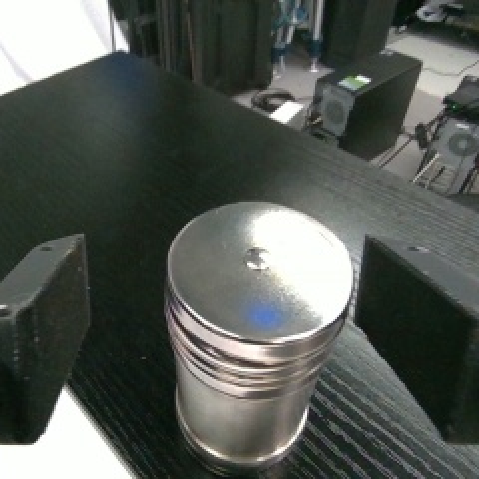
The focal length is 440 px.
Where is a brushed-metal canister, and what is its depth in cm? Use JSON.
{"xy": [258, 262], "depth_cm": 9.4}
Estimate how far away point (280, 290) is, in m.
0.09
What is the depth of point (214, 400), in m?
0.10
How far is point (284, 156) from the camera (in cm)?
25.5
